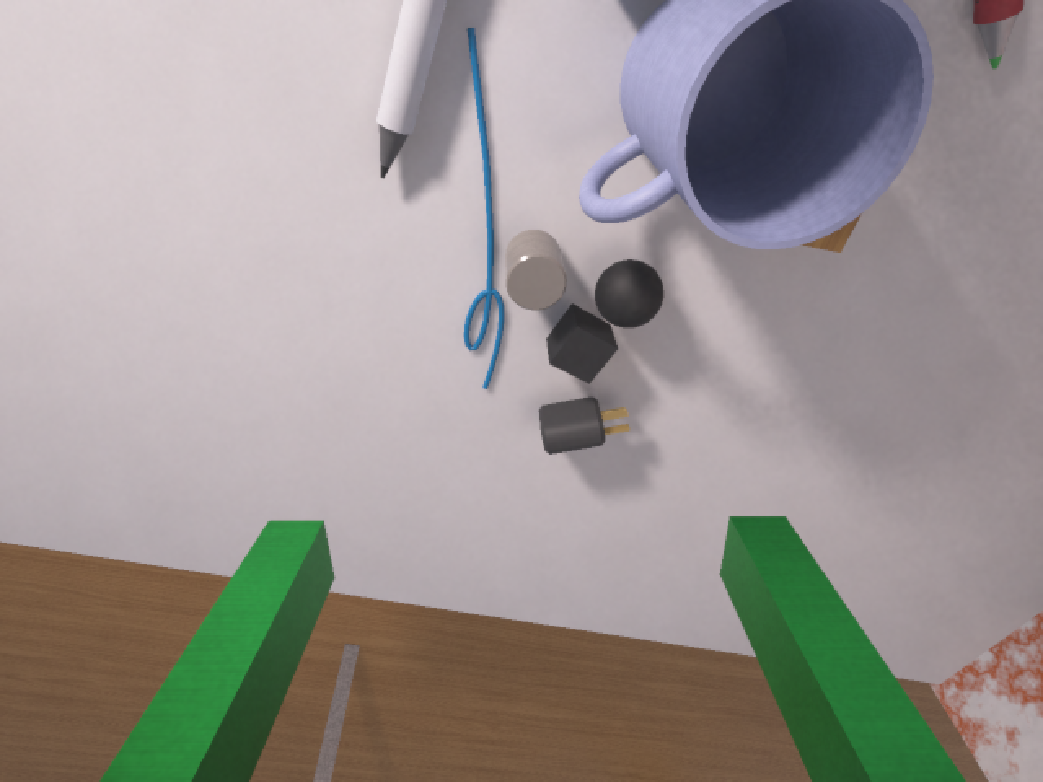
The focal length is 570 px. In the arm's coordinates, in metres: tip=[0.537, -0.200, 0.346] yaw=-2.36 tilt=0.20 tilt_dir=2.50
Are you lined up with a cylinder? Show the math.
Cylinder: at (535, 271)
Where the gripper would land: (508, 162)
Gap right in the image ≈ 0.012 m
Gap up in the image ≈ -0.046 m
Image right, in the arm's axes = (cos(yaw), sin(yaw)) = (cos(-2.36), sin(-2.36)) = (-0.710, -0.704)
Image up, in the arm's axes = (-sin(yaw), cos(yaw)) = (0.704, -0.710)
Move = gap right × image right + gap up × image up = 0.012 × (-0.710, -0.704) + (-0.046) × (0.704, -0.710) = (-0.041, 0.024) m
Target = tip + move = (0.537, -0.200) + (-0.041, 0.024) = (0.496, -0.176) m
Distance to move = √((-0.041)² + 0.024²) = 0.048 m
Lined up (within 0.02 m)? 0.048 ≥ 0.02, so no
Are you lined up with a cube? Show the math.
Cube: at (580, 344)
Where the gripper would land: (508, 162)
Gap right in the image ≈ 0.040 m
Gap up in the image ≈ -0.097 m
Image right, in the arm's axes = (cos(yaw), sin(yaw)) = (cos(-2.36), sin(-2.36)) = (-0.710, -0.704)
Image up, in the arm's axes = (-sin(yaw), cos(yaw)) = (0.704, -0.710)
Move = gap right × image right + gap up × image up = 0.040 × (-0.710, -0.704) + (-0.097) × (0.704, -0.710) = (-0.097, 0.041) m
Target = tip + move = (0.537, -0.200) + (-0.097, 0.041) = (0.440, -0.159) m
Distance to move = √((-0.097)² + 0.041²) = 0.105 m
Lined up (within 0.02 m)? 0.105 ≥ 0.02, so no
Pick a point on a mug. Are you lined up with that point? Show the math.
Mug: at (768, 114)
Where the gripper would land: (508, 162)
Gap right in the image ≈ 0.135 m
Gap up in the image ≈ 0.021 m
Image right, in the arm's axes = (cos(yaw), sin(yaw)) = (cos(-2.36), sin(-2.36)) = (-0.710, -0.704)
Image up, in the arm's axes = (-sin(yaw), cos(yaw)) = (0.704, -0.710)
Move = gap right × image right + gap up × image up = 0.135 × (-0.710, -0.704) + 0.021 × (0.704, -0.710) = (-0.081, -0.110) m
Target = tip + move = (0.537, -0.200) + (-0.081, -0.110) = (0.456, -0.310) m
Distance to move = √((-0.081)² + (-0.110)²) = 0.137 m
Lined up (within 0.02 m)? 0.137 ≥ 0.02, so no
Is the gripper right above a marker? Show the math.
Marker: at (406, 75)
Where the gripper would land: (508, 162)
Gap right in the image ≈ -0.046 m
Gap up in the image ≈ 0.044 m
Image right, in the arm's axes = (cos(yaw), sin(yaw)) = (cos(-2.36), sin(-2.36)) = (-0.710, -0.704)
Image up, in the arm's axes = (-sin(yaw), cos(yaw)) = (0.704, -0.710)
Move = gap right × image right + gap up × image up = -0.046 × (-0.710, -0.704) + 0.044 × (0.704, -0.710) = (0.064, 0.001) m
Target = tip + move = (0.537, -0.200) + (0.064, 0.001) = (0.601, -0.199) m
Distance to move = √(0.064² + 0.001²) = 0.064 m
Lined up (within 0.02 m)? 0.064 ≥ 0.02, so no
